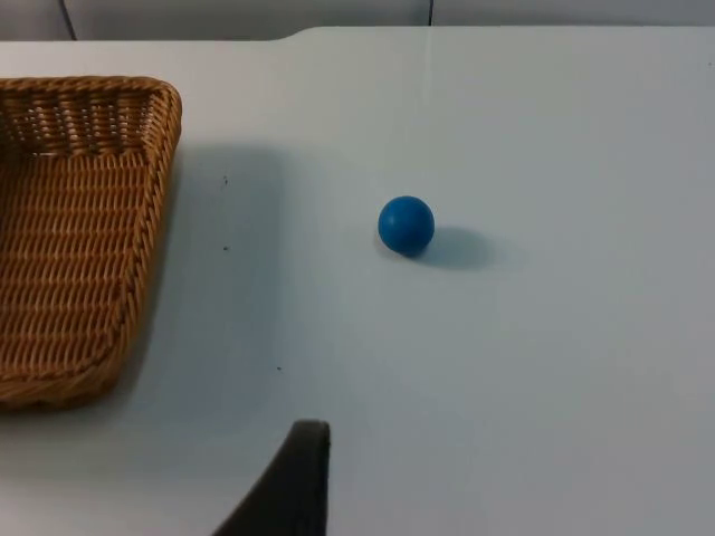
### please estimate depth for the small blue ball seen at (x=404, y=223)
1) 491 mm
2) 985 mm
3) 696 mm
1

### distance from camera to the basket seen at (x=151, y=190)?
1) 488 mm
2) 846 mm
1

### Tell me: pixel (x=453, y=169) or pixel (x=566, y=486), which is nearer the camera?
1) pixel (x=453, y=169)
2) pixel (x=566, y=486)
2

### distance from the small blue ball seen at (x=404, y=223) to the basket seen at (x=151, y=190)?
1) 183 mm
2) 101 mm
1

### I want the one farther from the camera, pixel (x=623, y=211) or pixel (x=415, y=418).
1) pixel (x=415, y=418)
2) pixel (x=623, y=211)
2

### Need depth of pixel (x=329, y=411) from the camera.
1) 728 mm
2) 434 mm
2

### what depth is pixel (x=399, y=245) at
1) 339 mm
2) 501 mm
2

